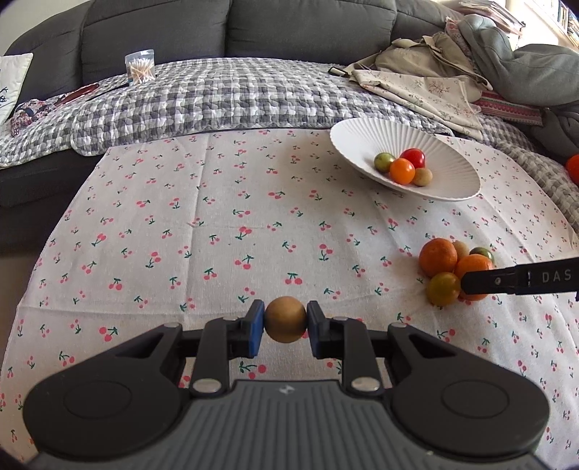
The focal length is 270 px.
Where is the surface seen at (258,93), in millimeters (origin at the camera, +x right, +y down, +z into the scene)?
(-47, -251, 401)

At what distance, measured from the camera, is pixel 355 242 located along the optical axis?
244 mm

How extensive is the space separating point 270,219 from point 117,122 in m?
0.341

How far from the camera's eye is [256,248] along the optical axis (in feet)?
0.777

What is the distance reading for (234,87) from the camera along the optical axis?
0.401m

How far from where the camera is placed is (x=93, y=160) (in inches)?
14.68

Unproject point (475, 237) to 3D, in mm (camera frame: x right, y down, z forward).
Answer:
(223, -6, 260)

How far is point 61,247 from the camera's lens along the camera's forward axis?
21.7 cm

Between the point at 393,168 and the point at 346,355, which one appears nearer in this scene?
the point at 346,355

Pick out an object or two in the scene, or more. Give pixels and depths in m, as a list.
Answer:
- tablecloth (216, 223): 0.254 m
- checked quilt (216, 94): 0.390 m
- round brown fruit (285, 319): 0.132 m

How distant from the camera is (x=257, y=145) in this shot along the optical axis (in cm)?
36.9

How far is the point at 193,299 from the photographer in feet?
0.640

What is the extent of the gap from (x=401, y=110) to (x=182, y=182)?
1.371 feet

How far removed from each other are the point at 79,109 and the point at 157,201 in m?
0.363

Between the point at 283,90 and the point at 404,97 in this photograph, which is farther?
the point at 404,97

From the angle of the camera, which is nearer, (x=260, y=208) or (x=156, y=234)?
(x=156, y=234)

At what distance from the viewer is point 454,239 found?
258 mm

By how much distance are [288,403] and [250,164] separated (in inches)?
12.29
